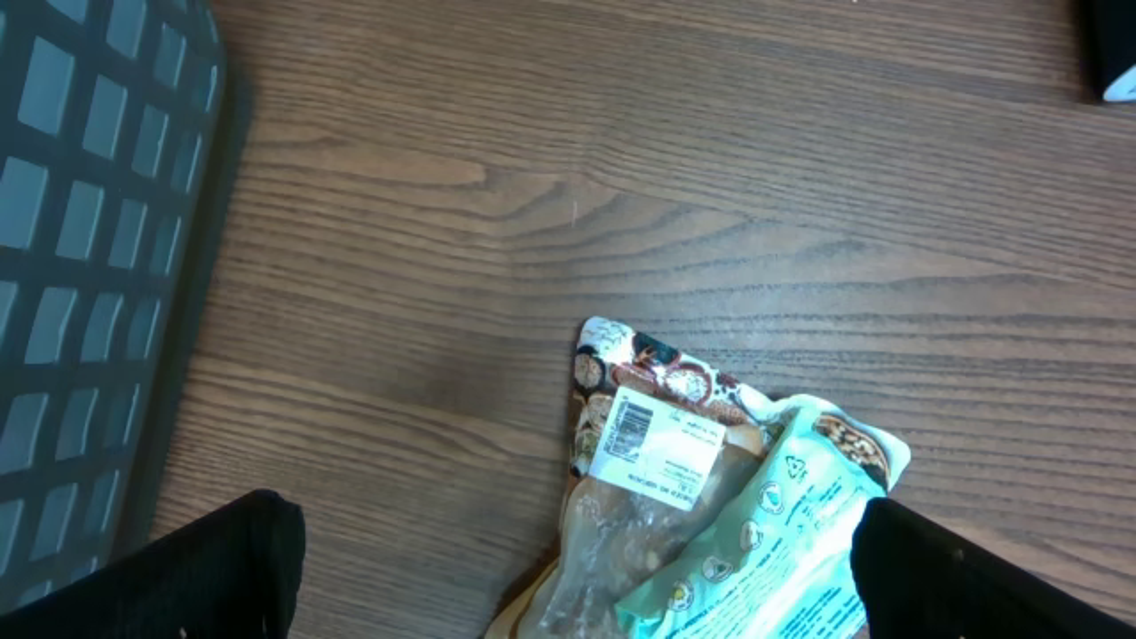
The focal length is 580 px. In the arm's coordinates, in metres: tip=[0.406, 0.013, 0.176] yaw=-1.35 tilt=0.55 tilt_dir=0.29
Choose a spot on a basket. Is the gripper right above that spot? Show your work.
Basket: at (89, 267)
Going straight down, the gripper lands at: (583, 433)
Gap right in the picture ≈ -0.170 m
Gap up in the picture ≈ 0.060 m
Picture right, in the arm's axes = (cos(yaw), sin(yaw)) = (cos(-1.35), sin(-1.35)) = (0.219, -0.976)
Picture up, in the arm's axes = (-sin(yaw), cos(yaw)) = (0.976, 0.219)
Move = gap right × picture right + gap up × picture up = -0.170 × (0.219, -0.976) + 0.060 × (0.976, 0.219) = (0.021, 0.179) m
Target = tip + move = (0.406, 0.013) + (0.021, 0.179) = (0.427, 0.192) m
Distance to move = √(0.021² + 0.179²) = 0.180 m
Lined up (within 0.02 m)? 0.180 ≥ 0.02, so no
